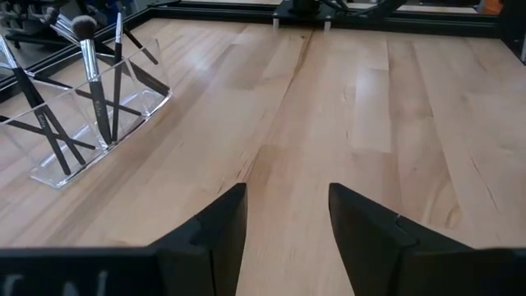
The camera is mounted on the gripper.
### For a person standing where the camera is and facing the same way, which hand, left or right, is nearer to the silver ferrule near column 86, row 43?
left

### Would a rightward sideways sweep of the gripper, in the camera's view, be the direction that could clip the silver ferrule?
no

